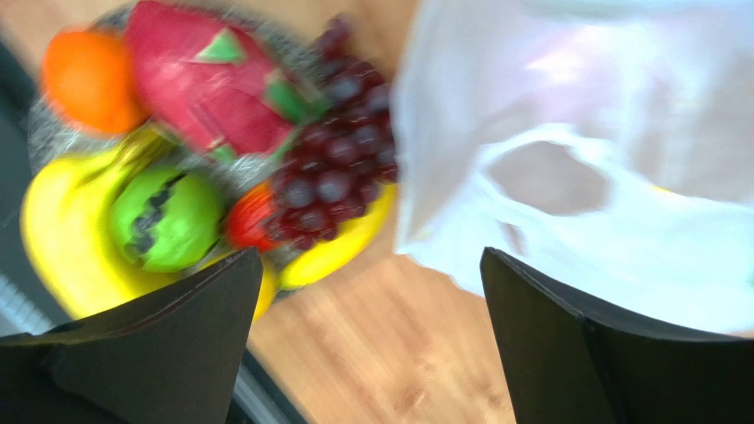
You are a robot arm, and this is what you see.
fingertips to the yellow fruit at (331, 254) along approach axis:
0.093 metres
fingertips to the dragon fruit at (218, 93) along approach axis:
0.130 metres
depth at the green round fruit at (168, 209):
0.273 metres
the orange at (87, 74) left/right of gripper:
left
